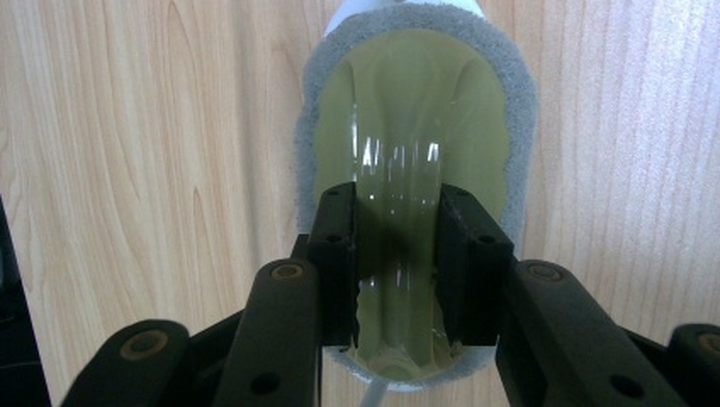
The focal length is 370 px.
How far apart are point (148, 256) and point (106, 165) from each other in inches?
2.52

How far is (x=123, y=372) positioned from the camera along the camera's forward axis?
0.05 metres

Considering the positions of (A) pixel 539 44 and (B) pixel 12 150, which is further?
(B) pixel 12 150

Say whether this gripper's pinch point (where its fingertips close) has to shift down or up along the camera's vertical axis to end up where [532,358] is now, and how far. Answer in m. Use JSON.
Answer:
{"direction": "down", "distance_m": 0.019}

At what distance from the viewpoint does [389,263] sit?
3.82 inches

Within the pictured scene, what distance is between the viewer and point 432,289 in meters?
0.10

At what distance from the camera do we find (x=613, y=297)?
0.492ft

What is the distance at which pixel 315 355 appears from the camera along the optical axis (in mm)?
53

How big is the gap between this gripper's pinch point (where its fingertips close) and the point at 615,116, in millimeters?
97

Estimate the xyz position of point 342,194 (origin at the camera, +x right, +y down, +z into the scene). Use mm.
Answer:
(-5, -3, 98)

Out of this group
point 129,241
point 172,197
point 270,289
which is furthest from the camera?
point 129,241

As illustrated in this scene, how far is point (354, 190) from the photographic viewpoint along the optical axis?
10.1 cm

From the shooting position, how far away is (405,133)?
9.4cm

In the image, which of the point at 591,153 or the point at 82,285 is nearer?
the point at 591,153

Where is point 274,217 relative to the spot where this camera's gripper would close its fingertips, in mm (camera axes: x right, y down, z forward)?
(-56, 0, 85)

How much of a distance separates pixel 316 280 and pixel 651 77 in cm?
13.9

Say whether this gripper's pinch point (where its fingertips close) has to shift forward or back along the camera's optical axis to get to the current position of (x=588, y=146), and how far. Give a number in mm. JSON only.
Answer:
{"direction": "forward", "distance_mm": 28}

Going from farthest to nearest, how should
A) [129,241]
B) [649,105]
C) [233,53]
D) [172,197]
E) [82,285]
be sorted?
[82,285], [129,241], [172,197], [233,53], [649,105]

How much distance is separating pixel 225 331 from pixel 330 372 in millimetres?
161

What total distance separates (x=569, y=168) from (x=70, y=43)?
0.28 m

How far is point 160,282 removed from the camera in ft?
0.79

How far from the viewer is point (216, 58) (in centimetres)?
18.7

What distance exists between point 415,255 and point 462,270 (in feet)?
0.06

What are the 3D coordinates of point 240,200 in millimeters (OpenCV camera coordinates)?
(-66, -2, 203)

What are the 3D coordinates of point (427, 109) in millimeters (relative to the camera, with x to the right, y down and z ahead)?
(17, -24, 95)

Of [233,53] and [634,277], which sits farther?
[233,53]

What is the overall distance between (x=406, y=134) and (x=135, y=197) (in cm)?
20.6
